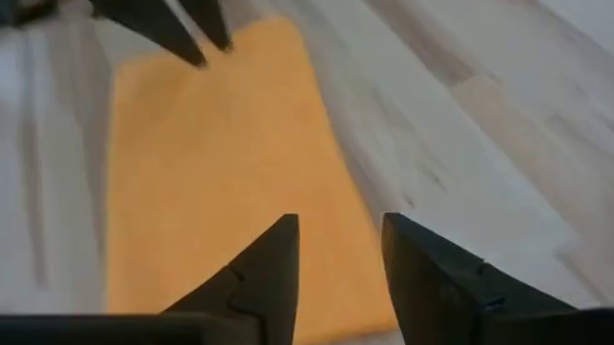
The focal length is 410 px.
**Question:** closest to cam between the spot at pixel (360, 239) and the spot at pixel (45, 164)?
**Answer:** The nearer one is the spot at pixel (360, 239).

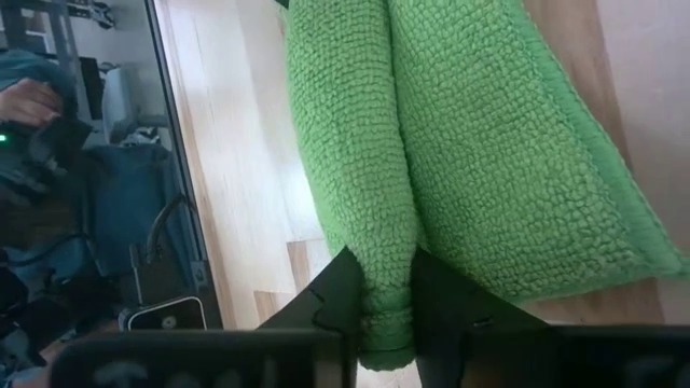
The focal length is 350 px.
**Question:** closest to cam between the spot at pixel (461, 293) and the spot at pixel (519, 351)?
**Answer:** The nearer one is the spot at pixel (519, 351).

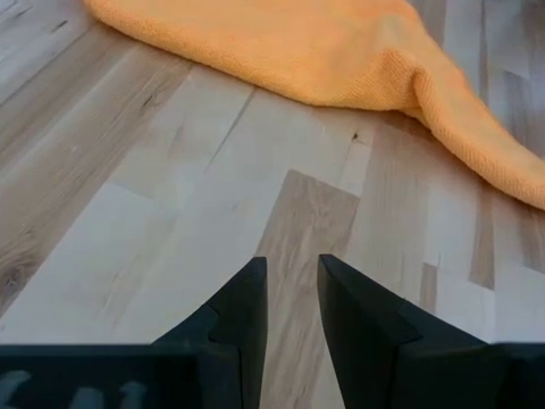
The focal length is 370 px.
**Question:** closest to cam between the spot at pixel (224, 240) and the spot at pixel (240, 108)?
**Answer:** The nearer one is the spot at pixel (224, 240).

